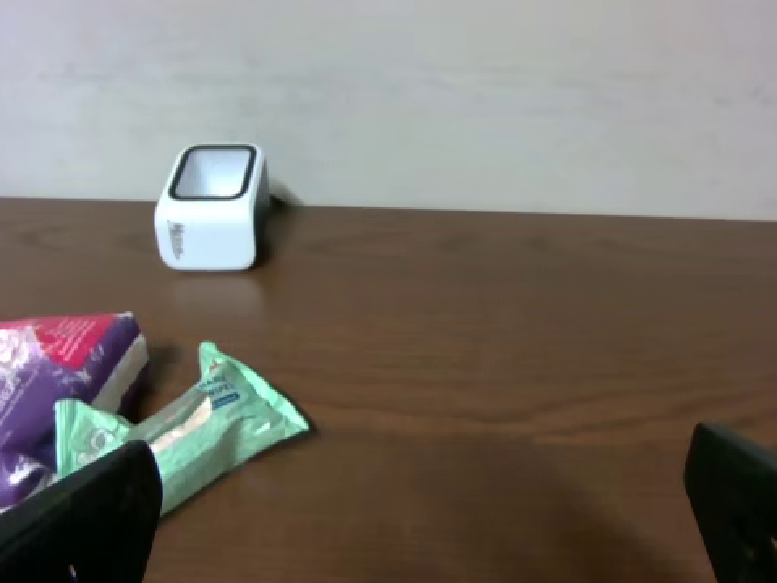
If this photo were converted to a disparity image with closer points shown lighter, which would be darker, the white scanner at (211, 208) or the green packet at (180, 429)?
the white scanner
Is the white scanner at (211, 208) neither right of the centre nor in the exact middle of the photo?
yes
After rotating the image 180 degrees, would the green packet at (180, 429) be shown lower than the white scanner at (211, 208)?
no
